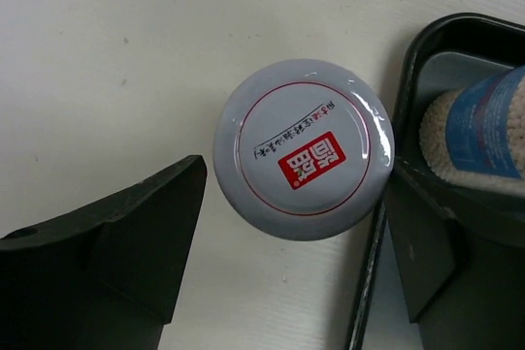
Grasp planning: width of the grey-capped shaker at pixel x=302, y=142? A rough figure will do. Say it as you would aloud.

Six centimetres.

Tell me the distance from the camera to the grey-capped shaker at pixel x=302, y=142. A rough figure will do. Say it as you would aloud.

Twelve centimetres.

